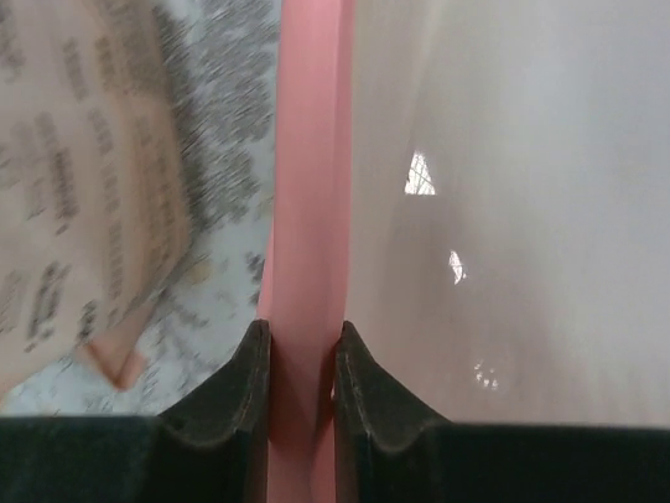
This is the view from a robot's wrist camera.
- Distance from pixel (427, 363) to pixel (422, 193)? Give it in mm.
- 81 mm
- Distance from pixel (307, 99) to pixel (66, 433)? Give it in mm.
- 93 mm
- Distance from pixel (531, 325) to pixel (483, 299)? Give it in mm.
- 24 mm
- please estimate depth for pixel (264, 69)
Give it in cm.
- 24.2 cm
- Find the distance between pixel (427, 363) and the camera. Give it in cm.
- 23.5 cm
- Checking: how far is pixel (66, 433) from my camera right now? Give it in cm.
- 3.3 cm
